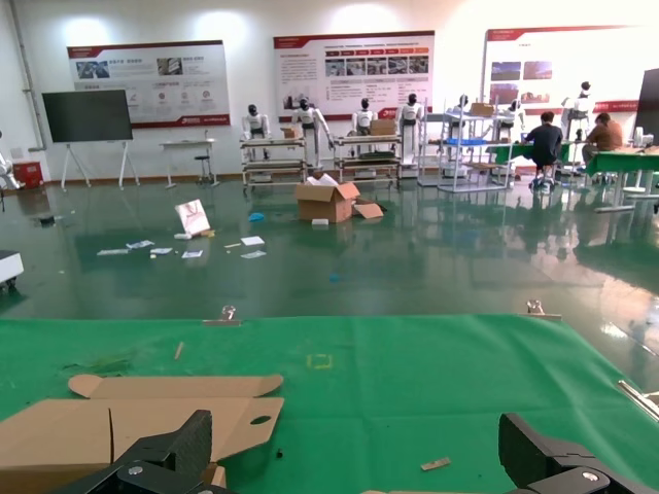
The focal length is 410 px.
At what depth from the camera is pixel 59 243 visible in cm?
434.9

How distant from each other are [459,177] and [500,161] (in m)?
0.854

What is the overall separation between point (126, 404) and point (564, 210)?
5.992 metres

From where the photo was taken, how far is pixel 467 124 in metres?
6.584

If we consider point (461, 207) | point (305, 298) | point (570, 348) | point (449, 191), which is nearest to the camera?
point (570, 348)

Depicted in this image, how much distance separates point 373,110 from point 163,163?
3.869m

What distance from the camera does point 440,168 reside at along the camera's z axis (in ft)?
22.397

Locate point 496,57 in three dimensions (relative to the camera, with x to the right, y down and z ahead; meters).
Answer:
(2.716, -3.172, 6.584)

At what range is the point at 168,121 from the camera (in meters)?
6.971

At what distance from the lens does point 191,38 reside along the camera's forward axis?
659.7 cm

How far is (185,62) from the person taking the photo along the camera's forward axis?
6.693 metres

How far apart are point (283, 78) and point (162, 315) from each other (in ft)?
17.581

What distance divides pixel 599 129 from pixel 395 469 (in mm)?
6333

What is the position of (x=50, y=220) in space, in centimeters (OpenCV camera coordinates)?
(-360.1, -37.0, 512.0)

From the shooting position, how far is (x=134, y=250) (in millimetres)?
4081

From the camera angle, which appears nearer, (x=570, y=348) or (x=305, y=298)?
(x=570, y=348)

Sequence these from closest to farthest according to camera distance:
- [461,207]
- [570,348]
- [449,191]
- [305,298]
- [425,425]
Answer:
[425,425]
[570,348]
[305,298]
[461,207]
[449,191]

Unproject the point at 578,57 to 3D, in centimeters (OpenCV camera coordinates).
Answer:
(401.4, -313.9, 649.7)

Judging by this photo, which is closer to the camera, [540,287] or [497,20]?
[540,287]

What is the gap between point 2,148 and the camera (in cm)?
628.2

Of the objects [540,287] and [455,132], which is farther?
[455,132]

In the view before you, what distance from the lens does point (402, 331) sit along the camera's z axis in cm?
71.5

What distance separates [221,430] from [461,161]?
22.790 feet
